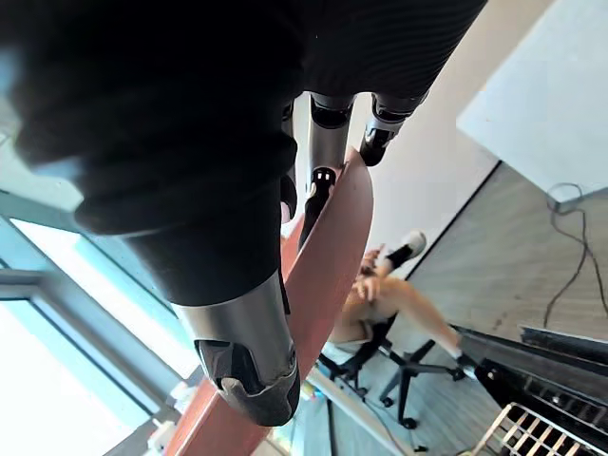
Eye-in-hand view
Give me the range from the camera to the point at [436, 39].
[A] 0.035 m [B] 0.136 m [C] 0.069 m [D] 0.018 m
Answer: C
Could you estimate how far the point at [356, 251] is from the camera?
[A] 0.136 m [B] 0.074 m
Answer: A
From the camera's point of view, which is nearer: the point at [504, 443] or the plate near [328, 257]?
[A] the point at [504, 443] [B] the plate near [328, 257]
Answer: B
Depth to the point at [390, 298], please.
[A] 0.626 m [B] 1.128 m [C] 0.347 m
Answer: B
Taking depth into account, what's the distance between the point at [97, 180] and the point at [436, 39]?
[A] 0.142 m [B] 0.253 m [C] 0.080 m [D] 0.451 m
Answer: C
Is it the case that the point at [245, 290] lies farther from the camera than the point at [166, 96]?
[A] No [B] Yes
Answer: B
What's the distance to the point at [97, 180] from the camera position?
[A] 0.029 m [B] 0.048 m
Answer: B
